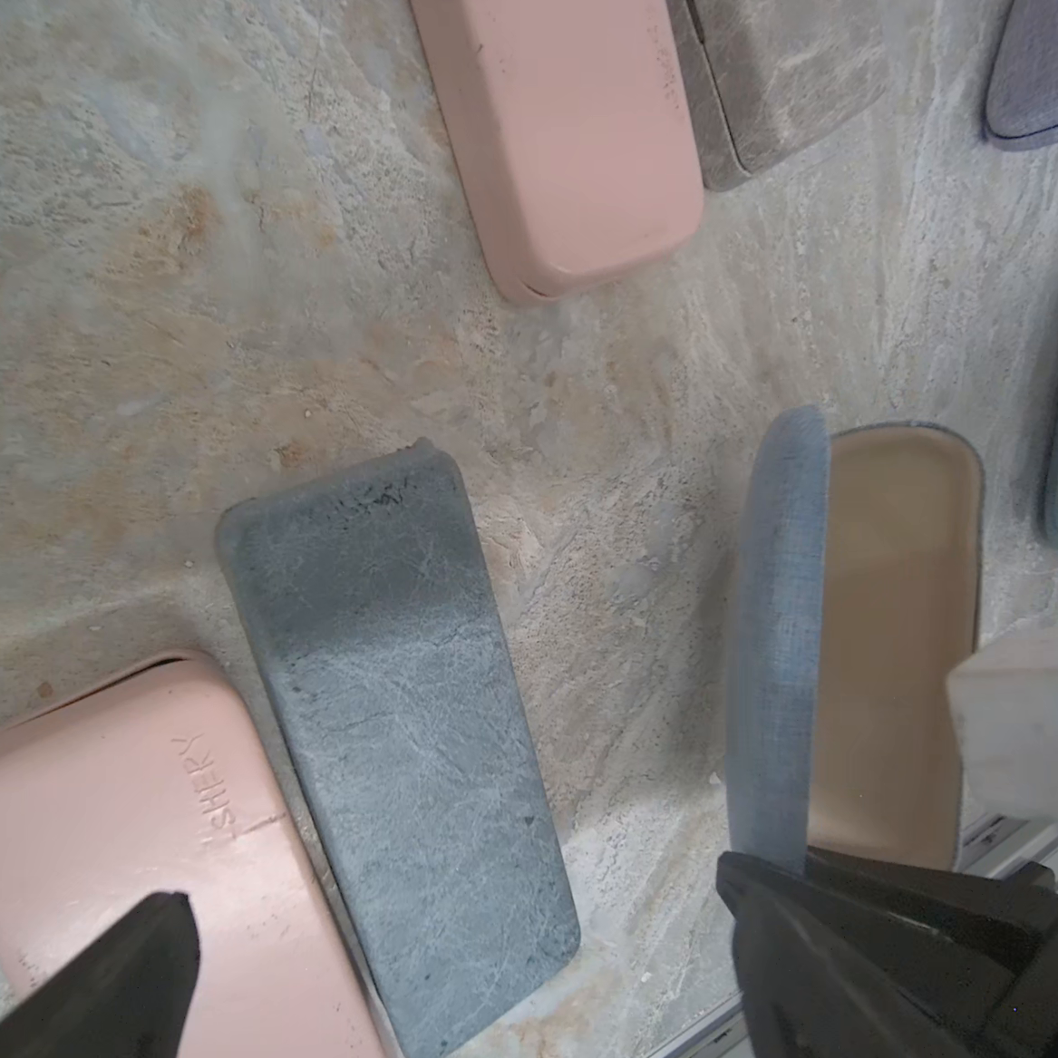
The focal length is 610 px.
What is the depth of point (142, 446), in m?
0.160
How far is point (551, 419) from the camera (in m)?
0.209
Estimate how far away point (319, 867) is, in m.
0.188
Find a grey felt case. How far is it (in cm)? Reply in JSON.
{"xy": [350, 557], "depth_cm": 15.3}
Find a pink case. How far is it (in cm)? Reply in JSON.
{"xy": [556, 77], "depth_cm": 16.6}
